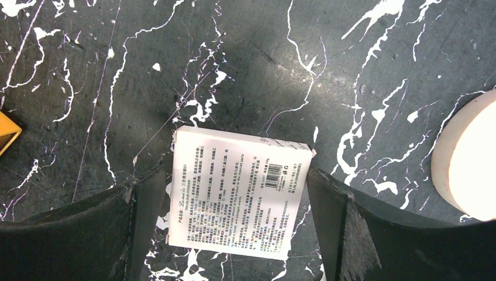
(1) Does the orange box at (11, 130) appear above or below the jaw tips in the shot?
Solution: above
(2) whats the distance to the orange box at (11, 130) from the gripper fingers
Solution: 132 millimeters
